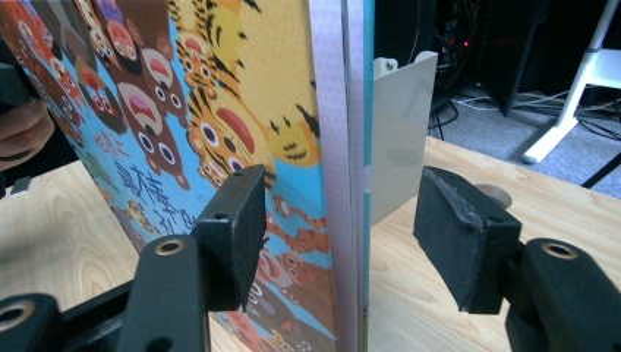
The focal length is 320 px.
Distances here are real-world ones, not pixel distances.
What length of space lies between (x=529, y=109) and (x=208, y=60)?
6.888 ft

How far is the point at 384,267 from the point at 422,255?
4.1 cm

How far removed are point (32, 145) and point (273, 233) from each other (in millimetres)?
281

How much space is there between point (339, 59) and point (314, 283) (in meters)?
0.094

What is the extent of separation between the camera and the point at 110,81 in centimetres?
16.6

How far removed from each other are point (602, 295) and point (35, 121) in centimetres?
37.7

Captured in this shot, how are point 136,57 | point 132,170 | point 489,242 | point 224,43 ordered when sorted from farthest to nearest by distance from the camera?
point 132,170
point 136,57
point 224,43
point 489,242

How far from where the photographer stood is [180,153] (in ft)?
0.513

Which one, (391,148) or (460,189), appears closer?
(460,189)

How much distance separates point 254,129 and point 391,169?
0.805 ft

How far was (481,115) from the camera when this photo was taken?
178.7 centimetres

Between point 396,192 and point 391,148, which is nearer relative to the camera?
point 391,148

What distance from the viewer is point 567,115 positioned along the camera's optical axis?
149.6 cm

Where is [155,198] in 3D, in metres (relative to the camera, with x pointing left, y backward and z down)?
(0.104, -0.215, 0.016)

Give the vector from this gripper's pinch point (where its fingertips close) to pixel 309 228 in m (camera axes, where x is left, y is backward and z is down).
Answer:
(0.009, -0.006, 0.013)

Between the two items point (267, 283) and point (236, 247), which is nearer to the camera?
point (236, 247)

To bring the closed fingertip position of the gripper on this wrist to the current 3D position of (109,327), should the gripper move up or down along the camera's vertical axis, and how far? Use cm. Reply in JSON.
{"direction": "down", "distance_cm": 2.4}

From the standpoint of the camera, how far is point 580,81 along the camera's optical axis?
4.542ft

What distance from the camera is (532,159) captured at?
1374 millimetres

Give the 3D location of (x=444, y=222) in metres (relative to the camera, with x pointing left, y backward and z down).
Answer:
(-0.035, -0.084, 0.012)

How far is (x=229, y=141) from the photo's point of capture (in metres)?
0.109

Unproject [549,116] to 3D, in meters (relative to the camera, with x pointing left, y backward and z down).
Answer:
(-1.288, -1.695, -0.317)

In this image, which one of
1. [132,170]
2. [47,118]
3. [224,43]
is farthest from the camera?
[47,118]

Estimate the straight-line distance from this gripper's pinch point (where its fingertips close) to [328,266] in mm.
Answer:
31

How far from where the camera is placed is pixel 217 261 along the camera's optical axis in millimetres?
70

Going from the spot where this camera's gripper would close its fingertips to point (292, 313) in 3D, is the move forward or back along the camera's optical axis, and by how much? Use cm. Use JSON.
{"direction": "forward", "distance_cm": 5.6}

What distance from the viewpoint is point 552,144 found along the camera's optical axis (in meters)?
1.441
